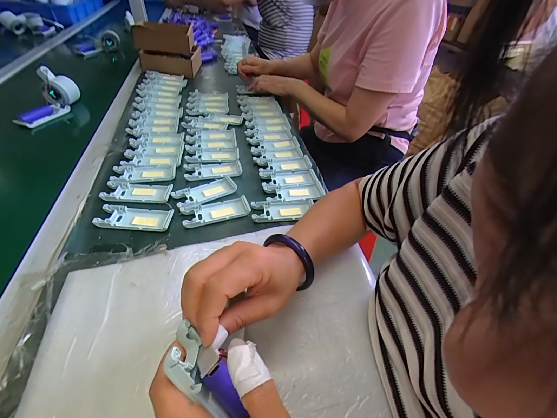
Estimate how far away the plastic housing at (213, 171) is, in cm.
50.1
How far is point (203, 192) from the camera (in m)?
0.449
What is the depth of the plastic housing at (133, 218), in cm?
39.4
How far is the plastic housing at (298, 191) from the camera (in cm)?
46.6
